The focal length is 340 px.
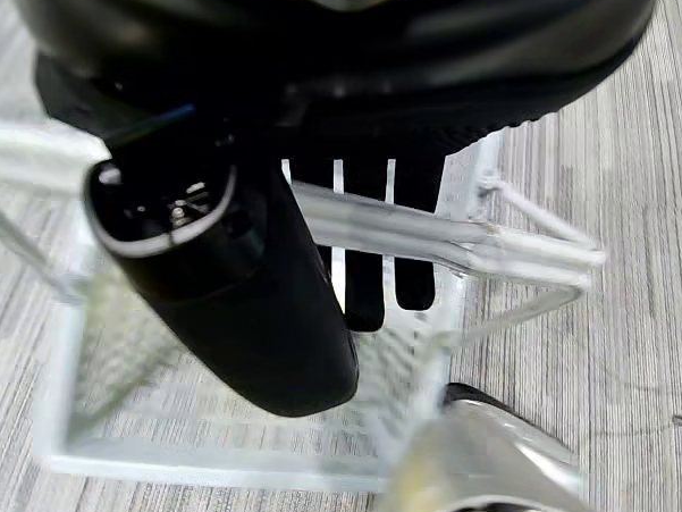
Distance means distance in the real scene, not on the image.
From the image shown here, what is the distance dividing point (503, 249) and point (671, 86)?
100.7 centimetres

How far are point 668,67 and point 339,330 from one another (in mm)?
1105

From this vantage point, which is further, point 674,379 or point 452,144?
point 674,379

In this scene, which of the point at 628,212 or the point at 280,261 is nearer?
the point at 280,261

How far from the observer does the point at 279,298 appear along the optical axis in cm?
6.8

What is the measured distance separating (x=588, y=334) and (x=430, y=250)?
0.650m

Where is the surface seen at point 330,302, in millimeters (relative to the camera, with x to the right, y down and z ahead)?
(-3, 12, 85)

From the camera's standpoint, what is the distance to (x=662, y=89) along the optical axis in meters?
0.756

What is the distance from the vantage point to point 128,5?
42 millimetres

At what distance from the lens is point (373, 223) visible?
3.88 inches

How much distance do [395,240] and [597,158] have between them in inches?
32.41

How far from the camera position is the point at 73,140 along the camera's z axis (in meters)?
0.124

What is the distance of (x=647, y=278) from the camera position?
61.9 centimetres

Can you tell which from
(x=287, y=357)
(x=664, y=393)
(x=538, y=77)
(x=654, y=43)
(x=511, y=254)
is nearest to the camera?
(x=538, y=77)

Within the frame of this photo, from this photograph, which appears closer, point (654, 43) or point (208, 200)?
point (208, 200)

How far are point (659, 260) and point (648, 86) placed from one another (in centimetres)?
41.7

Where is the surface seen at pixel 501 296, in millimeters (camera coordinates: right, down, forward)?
(293, 75, 624)

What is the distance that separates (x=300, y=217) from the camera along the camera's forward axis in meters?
0.068

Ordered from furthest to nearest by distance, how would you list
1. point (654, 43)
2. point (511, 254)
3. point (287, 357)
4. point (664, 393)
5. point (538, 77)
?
point (654, 43) > point (664, 393) > point (511, 254) > point (287, 357) > point (538, 77)

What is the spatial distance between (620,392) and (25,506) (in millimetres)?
1023

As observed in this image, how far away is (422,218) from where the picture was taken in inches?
3.93

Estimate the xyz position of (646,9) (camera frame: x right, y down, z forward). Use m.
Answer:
(0.049, -0.039, 0.055)

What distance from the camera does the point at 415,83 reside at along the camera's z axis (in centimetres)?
5.1
